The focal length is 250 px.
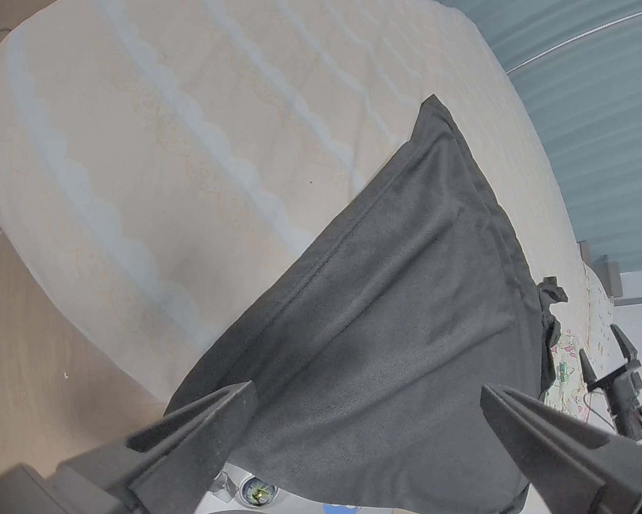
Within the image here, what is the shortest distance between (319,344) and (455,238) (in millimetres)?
184

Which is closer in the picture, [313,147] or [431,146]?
[313,147]

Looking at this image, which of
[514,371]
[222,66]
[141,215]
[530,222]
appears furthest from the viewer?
[530,222]

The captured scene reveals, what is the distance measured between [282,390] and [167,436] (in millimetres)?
84

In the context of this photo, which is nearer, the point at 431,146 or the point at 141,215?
the point at 141,215

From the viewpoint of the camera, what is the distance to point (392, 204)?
0.196 m

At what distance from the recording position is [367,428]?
5.88 inches

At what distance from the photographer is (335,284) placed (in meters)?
0.160

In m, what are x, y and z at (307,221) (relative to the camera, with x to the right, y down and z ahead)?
(-0.009, -0.023, 0.167)

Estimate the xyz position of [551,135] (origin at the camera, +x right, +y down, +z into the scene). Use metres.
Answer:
(1.320, -0.753, 1.002)

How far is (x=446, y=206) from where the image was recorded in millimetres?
223

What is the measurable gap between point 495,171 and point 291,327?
437 millimetres

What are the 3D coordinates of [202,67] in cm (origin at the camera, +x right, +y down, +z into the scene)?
(-8.7, -13.0, 14.5)

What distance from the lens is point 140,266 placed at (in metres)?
0.115

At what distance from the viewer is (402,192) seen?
0.206 meters

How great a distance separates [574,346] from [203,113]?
0.827 m

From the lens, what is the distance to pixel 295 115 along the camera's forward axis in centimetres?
17.7

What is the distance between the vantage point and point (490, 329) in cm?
25.1

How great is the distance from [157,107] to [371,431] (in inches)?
9.88

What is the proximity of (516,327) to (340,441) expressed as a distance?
1.060 feet

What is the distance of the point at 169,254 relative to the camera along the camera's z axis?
0.404ft

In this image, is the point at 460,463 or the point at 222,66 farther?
the point at 460,463

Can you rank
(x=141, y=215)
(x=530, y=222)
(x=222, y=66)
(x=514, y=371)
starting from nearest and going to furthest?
1. (x=141, y=215)
2. (x=222, y=66)
3. (x=514, y=371)
4. (x=530, y=222)
